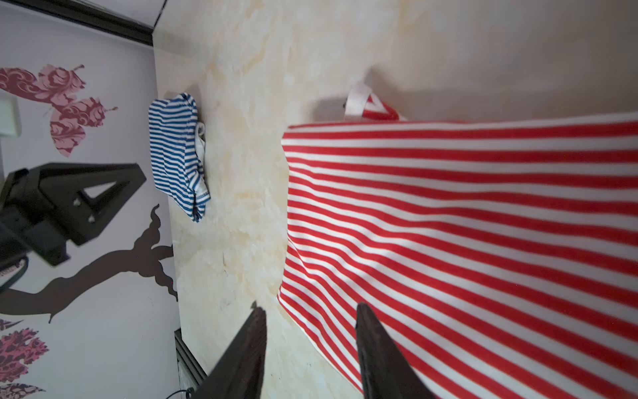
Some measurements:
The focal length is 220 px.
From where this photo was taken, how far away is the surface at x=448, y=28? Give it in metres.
0.122
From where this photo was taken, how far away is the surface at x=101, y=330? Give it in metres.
0.511
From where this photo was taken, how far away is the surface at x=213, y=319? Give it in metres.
0.403
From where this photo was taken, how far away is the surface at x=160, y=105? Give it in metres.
0.436
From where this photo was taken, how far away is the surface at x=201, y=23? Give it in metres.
0.339
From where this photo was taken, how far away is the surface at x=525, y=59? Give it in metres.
0.102
